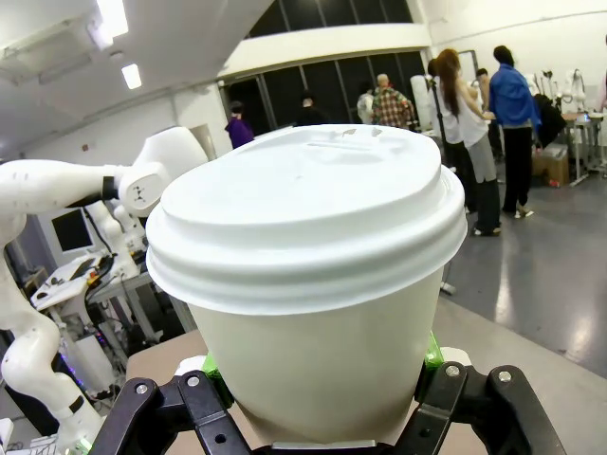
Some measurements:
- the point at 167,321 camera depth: 8.0 feet
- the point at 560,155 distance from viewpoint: 10.7 feet
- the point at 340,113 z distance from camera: 20.6 feet
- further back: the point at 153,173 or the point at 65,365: the point at 65,365
